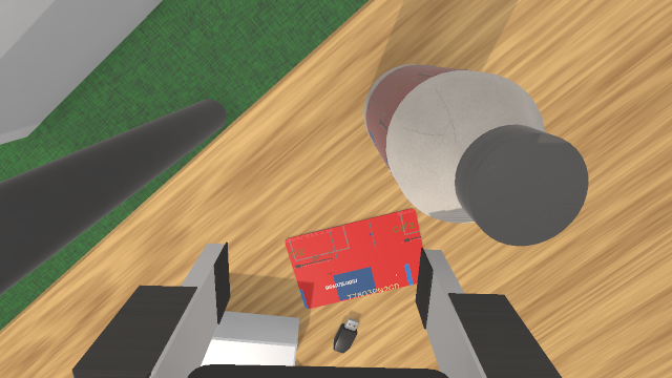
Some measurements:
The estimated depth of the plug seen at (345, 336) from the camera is twenty-nine centimetres.
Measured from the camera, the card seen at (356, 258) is twenty-seven centimetres away.
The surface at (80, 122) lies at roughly one hundred seventeen centimetres from the camera.
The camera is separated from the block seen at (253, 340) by twenty-six centimetres.
